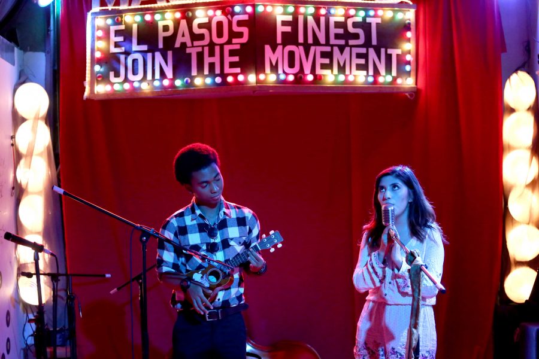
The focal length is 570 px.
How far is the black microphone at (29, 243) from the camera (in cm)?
362.1
